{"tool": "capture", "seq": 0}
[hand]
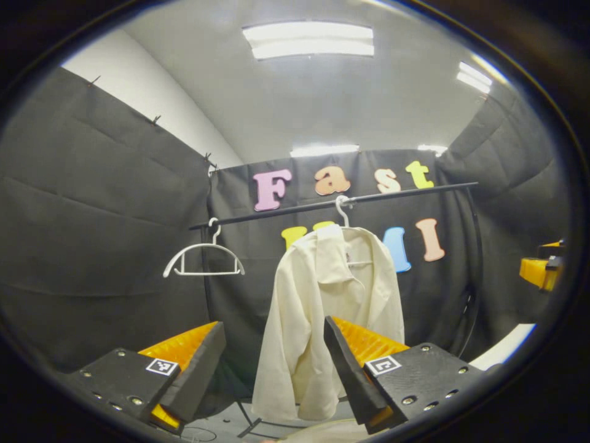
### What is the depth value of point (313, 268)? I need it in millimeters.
400

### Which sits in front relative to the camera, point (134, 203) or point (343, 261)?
point (343, 261)

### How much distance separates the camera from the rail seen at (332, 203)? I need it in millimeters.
543

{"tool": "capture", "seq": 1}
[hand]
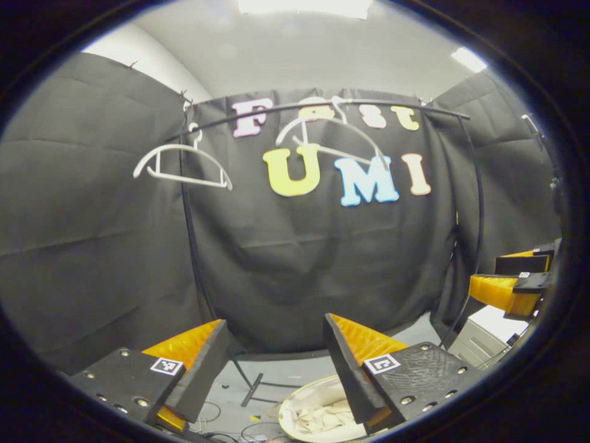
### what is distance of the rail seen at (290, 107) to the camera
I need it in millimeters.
435

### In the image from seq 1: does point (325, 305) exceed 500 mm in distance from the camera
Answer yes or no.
Yes.

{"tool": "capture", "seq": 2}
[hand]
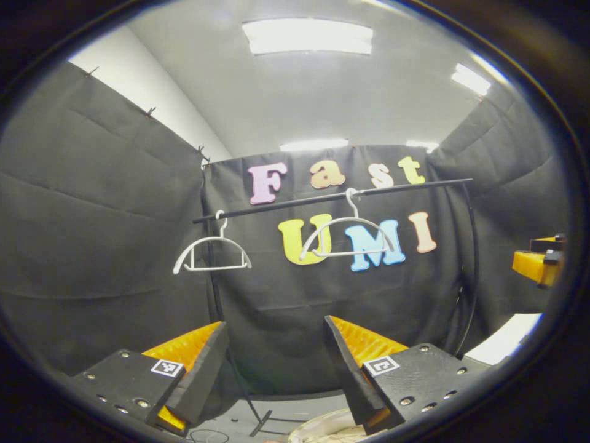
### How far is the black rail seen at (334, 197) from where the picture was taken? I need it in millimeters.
560

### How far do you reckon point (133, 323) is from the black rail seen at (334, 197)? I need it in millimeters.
959

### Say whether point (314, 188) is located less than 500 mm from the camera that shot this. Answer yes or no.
No.

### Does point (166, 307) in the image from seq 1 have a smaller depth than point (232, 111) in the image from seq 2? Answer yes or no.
Yes.

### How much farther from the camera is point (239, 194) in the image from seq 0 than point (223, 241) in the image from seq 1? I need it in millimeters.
336

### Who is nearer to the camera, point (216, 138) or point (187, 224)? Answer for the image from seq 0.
point (187, 224)

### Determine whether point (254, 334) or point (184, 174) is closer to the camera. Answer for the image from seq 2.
point (254, 334)

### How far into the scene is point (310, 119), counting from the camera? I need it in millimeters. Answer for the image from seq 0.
2385

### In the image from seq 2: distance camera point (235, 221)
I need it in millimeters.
1211

